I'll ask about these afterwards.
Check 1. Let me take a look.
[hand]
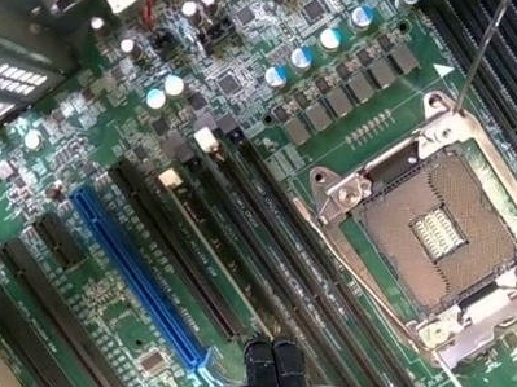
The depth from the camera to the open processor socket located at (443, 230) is 21.8 cm.
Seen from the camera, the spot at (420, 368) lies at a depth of 22.2 cm.
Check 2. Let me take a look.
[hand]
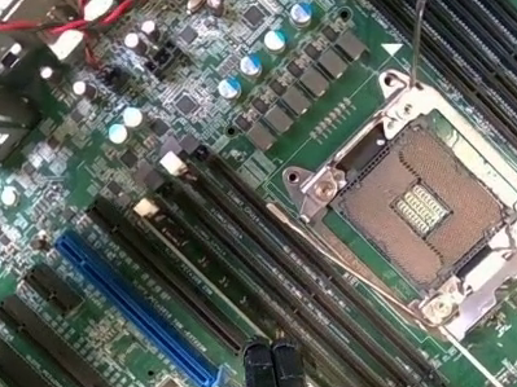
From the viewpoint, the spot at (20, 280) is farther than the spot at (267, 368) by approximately 9.0 cm.
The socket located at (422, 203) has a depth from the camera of 21.7 cm.
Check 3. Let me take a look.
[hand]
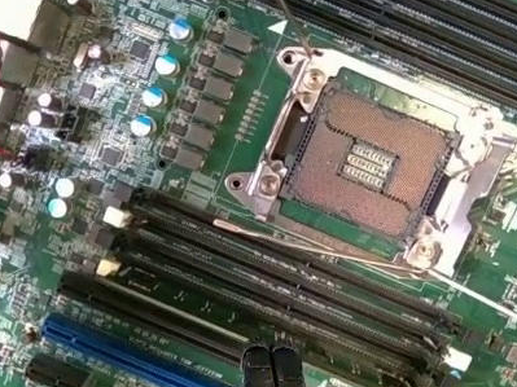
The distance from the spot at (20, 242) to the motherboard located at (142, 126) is 7.7 cm.
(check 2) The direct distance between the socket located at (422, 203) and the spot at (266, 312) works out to 8.0 cm.
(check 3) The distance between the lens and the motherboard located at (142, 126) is 20.5 cm.
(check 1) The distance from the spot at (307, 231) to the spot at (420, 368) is 7.8 cm.
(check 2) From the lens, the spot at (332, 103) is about 21.5 cm away.
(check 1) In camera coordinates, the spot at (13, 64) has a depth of 17.3 cm.
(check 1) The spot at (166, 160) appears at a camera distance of 21.8 cm.
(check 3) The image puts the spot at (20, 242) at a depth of 21.8 cm.
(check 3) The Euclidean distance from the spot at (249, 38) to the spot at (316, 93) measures 3.5 cm.
